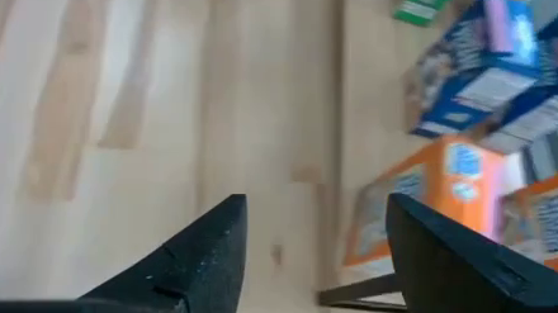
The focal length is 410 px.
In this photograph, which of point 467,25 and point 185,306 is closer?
point 185,306

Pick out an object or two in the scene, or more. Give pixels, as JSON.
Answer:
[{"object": "orange shelf boxes", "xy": [493, 212]}]

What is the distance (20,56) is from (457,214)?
38.1 centimetres

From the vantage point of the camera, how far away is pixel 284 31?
0.462 meters

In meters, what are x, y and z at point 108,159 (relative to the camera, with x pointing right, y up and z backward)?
(-0.146, -0.002, -0.358)

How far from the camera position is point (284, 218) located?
37.9 cm

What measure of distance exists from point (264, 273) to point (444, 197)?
0.591 feet

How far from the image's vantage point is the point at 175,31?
425 millimetres

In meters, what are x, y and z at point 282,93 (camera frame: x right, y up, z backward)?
(0.003, 0.066, -0.430)

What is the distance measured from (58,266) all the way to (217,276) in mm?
295

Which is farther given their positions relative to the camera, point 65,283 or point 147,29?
point 147,29

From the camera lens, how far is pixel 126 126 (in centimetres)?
37.4

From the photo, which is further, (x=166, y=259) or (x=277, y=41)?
(x=277, y=41)

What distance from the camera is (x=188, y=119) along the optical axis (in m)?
0.391

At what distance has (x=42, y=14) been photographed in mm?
394

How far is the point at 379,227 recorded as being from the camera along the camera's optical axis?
29.7 centimetres

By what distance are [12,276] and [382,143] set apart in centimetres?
31.8

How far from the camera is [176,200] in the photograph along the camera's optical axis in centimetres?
36.0
